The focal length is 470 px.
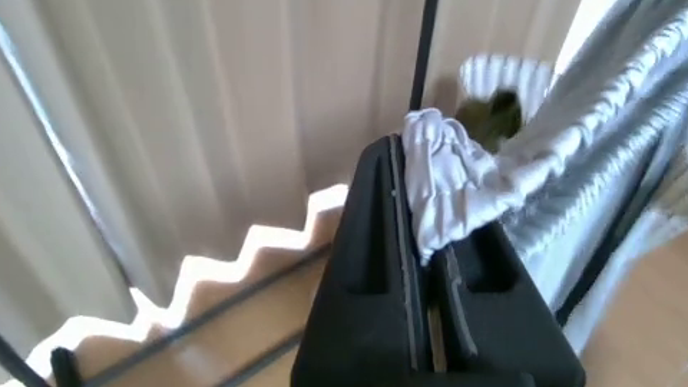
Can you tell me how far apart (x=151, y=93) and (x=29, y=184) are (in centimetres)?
21.2

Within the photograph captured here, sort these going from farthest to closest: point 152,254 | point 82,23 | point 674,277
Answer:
point 674,277 > point 152,254 > point 82,23

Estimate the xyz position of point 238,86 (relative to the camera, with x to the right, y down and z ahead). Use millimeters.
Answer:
(-180, -184, 799)

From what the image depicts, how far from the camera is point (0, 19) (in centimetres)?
51.9

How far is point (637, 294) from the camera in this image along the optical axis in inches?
42.13

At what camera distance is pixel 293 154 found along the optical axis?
0.943 metres

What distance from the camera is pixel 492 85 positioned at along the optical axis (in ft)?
3.311

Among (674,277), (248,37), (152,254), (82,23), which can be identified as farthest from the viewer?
(674,277)

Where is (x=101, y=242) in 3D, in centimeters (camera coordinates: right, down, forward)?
(-41.2, 8.2, 81.7)

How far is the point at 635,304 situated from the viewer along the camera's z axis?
1053 millimetres

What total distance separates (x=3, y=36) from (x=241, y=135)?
39.9 cm

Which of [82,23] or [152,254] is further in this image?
[152,254]

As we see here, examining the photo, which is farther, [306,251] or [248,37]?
[306,251]

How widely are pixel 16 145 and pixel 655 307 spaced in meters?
1.270

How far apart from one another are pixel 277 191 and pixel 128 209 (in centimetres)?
30.5

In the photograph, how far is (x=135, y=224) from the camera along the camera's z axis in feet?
2.758

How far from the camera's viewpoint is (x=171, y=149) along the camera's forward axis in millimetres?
794

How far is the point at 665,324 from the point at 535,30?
789 mm

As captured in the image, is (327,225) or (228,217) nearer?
(228,217)

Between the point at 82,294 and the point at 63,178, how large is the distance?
0.305 metres

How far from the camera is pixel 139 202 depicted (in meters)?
0.833

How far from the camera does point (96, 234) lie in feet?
2.633

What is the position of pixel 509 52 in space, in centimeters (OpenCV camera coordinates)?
(43.7, -37.7, 120.2)
